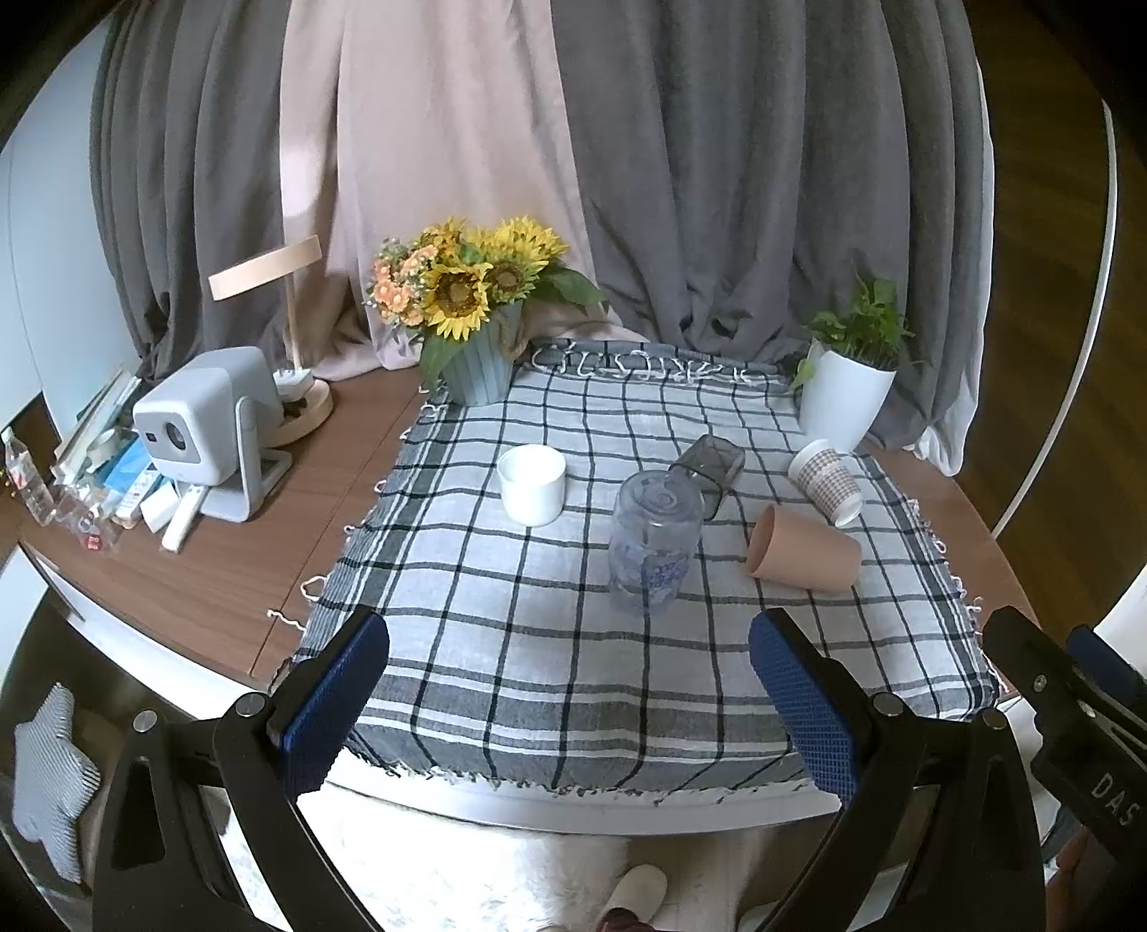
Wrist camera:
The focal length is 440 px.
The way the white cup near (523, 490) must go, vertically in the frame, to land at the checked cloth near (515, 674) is down.
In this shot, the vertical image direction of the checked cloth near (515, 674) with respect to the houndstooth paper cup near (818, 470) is down.
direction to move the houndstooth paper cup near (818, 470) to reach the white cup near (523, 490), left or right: left
